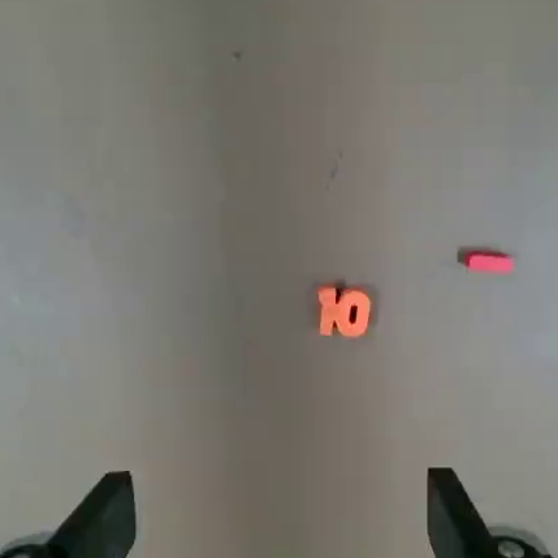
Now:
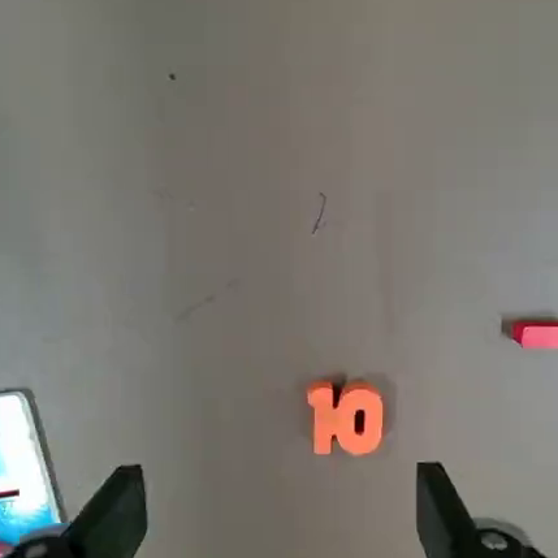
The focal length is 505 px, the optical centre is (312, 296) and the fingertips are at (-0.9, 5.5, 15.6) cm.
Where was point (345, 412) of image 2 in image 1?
[344, 306]
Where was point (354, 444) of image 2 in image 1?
[348, 329]
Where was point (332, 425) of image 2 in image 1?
[334, 315]
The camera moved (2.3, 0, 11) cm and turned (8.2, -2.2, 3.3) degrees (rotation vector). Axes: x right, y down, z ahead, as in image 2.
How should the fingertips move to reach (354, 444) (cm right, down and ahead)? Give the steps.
Same point in image 1: (348, 329)
Lens distortion: small
With the camera's turn undone = (348, 329) rotated by (-8.2, 2.2, -3.3) degrees = (372, 400)
Disparity in y = 400 − 444 = -44 px
Pixels from centre = 400 − 296 = 104 px
Depth = (focal length × move down − pixels from centre × move ahead) ÷ disparity = (505 × 0 − 104 × 11) ÷ (-44) = (0 − 1144) ÷ (-44) = -1144 ÷ (-44) = 26.0 cm
Right of the camera = (x − centre x) × depth ÷ focal length = (354 − 312) × 26.0 ÷ 505 = 2.2 cm
Down from the camera = (y − centre y) × depth ÷ focal length = (444 − 296) × 26.0 ÷ 505 = 7.6 cm
Offset = (right, down, depth) − fingertips = (2.2, 7.6, 26.0) − (-0.9, 5.5, 15.6) = (3.1, 2.1, 10.4) cm
Between the fingers? no
